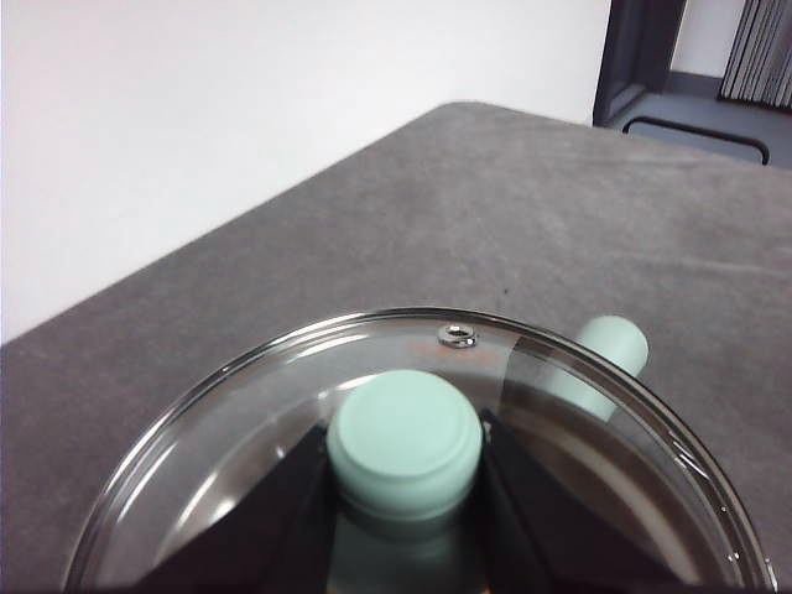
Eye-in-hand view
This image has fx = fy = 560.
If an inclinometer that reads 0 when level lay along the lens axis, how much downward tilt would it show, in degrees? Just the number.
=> 39
